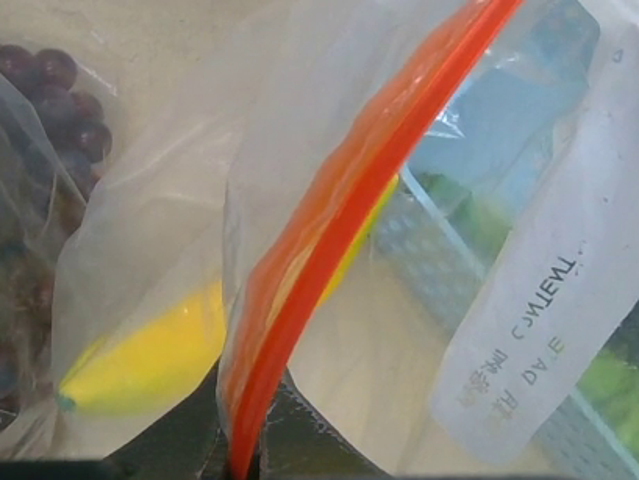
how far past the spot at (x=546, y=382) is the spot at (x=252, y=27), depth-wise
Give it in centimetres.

About 18.8 cm

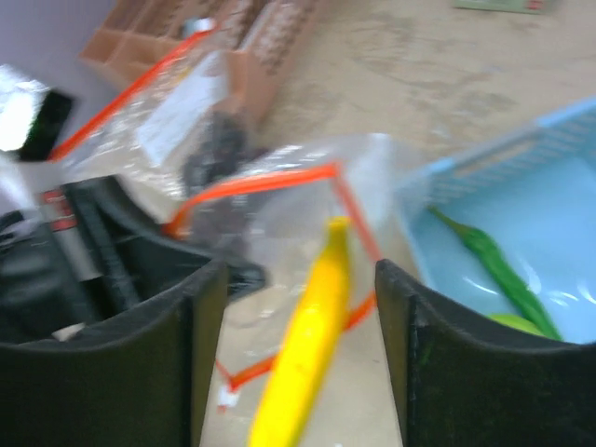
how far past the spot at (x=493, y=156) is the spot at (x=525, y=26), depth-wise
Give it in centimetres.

About 9.3 cm

